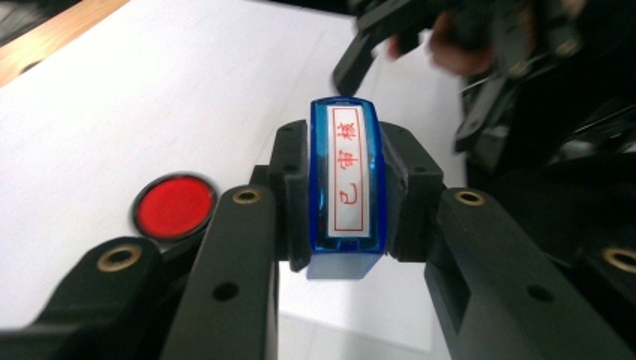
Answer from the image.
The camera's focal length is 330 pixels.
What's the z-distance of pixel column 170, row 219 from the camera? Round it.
25 centimeters.
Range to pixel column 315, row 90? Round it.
39 centimeters.
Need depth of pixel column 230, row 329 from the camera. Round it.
5 centimeters.
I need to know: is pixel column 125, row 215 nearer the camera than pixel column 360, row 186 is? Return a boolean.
False
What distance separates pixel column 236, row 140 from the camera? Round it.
33 centimeters.
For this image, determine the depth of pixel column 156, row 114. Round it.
34 centimeters.
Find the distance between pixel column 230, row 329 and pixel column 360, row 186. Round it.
5 centimeters.
